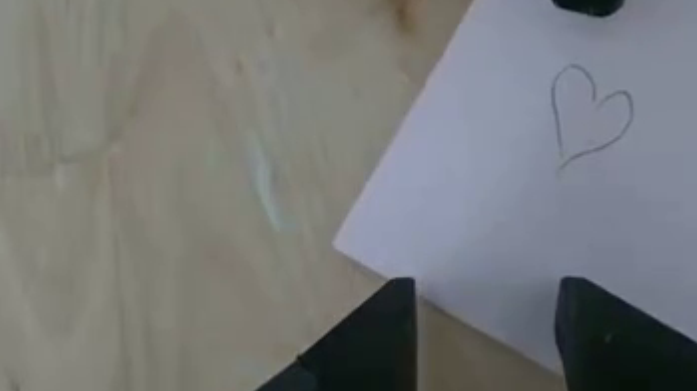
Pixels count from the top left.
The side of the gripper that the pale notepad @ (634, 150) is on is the right.
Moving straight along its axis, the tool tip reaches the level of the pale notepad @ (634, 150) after 0.6 centimeters.
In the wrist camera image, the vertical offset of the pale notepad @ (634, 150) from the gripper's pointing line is 2.6 centimeters up.
